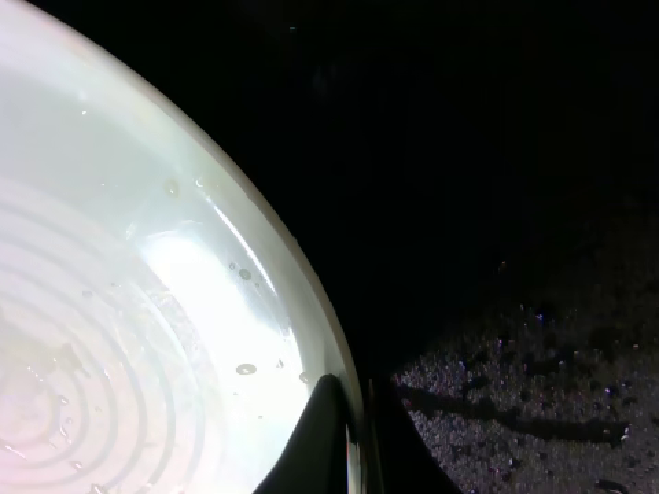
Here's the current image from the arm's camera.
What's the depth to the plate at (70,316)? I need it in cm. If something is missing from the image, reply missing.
10.4 cm from the camera.
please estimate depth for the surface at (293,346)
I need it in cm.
I'd say 9.9 cm.
